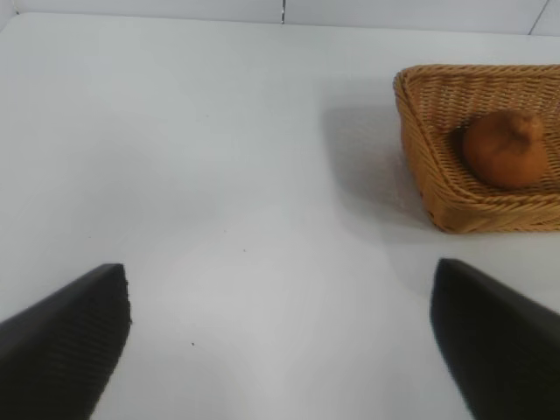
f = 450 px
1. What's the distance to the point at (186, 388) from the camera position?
344 mm
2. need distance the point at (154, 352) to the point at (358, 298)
176 mm
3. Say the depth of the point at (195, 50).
621 mm
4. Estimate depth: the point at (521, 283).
419 mm
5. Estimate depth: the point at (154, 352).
360 mm
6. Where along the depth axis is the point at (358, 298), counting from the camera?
401 mm
